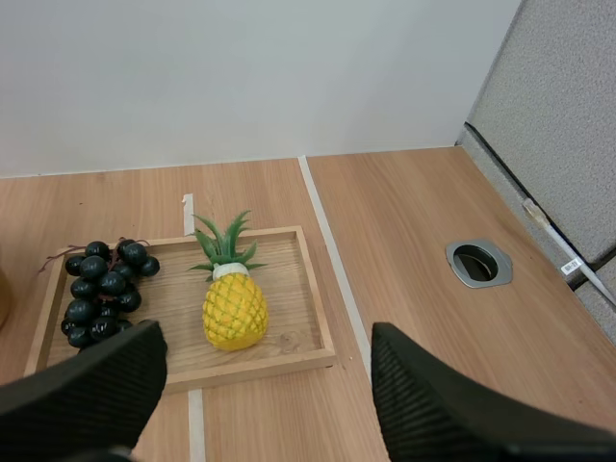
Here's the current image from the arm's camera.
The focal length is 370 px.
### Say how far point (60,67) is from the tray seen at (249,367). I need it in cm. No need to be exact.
Approx. 37cm

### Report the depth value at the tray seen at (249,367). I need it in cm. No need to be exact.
Approx. 33cm

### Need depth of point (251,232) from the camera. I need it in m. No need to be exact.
Approx. 0.43m

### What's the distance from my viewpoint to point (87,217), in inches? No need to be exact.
Approx. 18in

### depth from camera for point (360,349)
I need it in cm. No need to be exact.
Approx. 37cm

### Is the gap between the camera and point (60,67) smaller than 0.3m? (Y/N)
N

